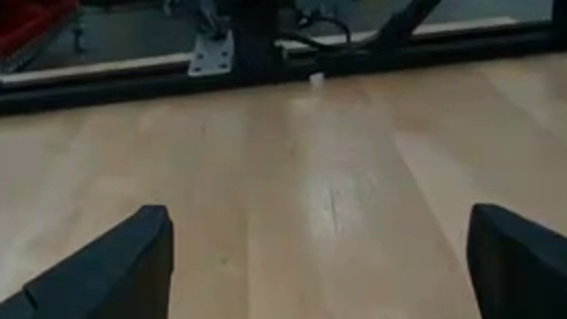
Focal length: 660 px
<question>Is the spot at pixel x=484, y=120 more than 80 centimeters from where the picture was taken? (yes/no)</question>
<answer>no</answer>
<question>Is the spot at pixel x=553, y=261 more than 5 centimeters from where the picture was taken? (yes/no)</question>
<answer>yes</answer>
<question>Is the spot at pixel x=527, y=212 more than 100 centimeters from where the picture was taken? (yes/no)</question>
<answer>no</answer>
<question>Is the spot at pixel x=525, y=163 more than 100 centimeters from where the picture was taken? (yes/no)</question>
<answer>no</answer>
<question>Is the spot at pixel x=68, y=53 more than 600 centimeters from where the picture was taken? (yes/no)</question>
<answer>no</answer>
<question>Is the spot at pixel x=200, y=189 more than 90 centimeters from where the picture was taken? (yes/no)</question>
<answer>no</answer>
